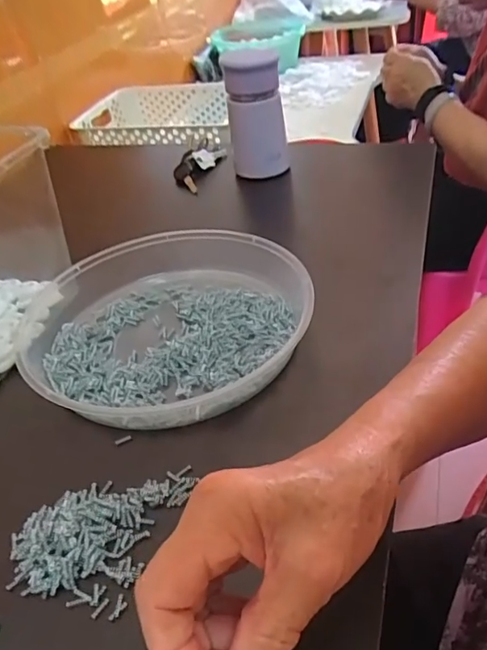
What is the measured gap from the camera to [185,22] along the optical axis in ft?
5.673

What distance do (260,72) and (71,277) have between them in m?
0.326

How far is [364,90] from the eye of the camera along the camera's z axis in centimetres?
133.1

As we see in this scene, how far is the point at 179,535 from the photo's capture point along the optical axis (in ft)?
0.577

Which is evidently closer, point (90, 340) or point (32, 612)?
point (32, 612)

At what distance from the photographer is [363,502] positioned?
192mm

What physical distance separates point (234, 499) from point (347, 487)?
0.045 meters

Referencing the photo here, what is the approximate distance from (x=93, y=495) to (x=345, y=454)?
194 millimetres

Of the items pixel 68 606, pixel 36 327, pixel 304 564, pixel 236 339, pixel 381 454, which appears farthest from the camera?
pixel 36 327

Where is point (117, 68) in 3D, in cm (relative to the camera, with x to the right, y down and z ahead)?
(-33.1, -67.5, 152.7)

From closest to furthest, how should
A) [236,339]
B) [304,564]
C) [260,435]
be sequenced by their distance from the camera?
1. [304,564]
2. [260,435]
3. [236,339]

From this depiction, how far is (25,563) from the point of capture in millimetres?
301

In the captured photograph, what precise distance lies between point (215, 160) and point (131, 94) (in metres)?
0.455

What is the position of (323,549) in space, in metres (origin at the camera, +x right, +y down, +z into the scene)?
(0.029, 0.083, 0.178)

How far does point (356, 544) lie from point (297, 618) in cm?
3.5

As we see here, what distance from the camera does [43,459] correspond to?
0.372 metres

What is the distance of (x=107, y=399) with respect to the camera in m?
0.398

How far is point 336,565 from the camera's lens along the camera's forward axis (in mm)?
178

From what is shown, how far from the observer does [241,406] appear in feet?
1.232

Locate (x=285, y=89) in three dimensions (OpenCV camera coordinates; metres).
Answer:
(0.113, -0.578, 1.375)

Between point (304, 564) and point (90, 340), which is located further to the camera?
point (90, 340)

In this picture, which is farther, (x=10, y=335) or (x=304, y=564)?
(x=10, y=335)

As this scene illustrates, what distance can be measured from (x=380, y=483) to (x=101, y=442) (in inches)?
9.30
